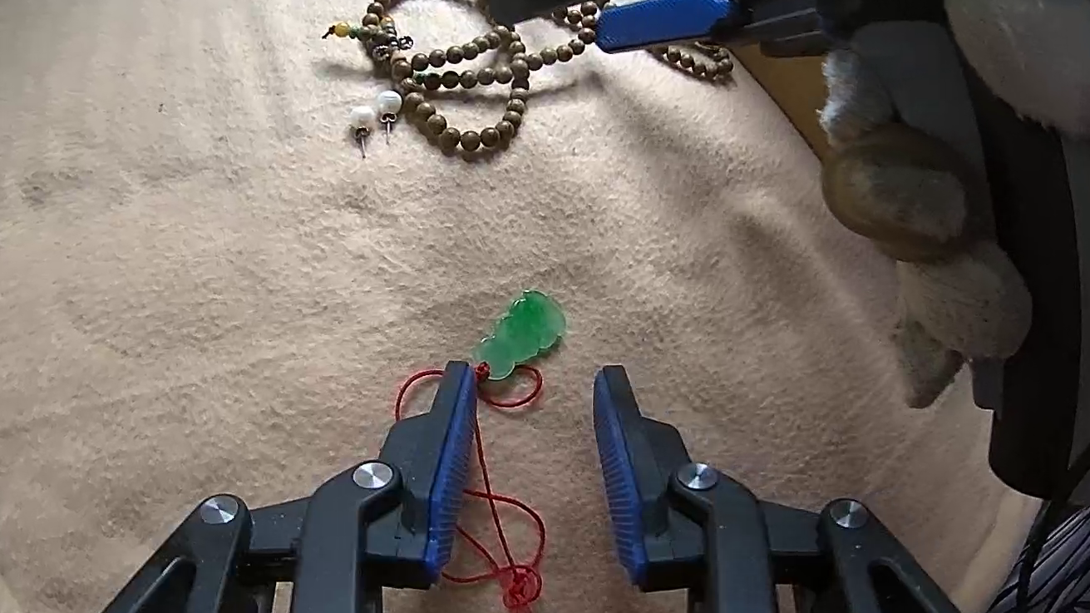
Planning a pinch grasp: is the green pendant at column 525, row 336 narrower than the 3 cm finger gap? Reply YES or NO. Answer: YES
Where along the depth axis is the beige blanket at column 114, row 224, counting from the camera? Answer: about 12.6 cm
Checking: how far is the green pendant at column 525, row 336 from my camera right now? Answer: about 14.7 cm
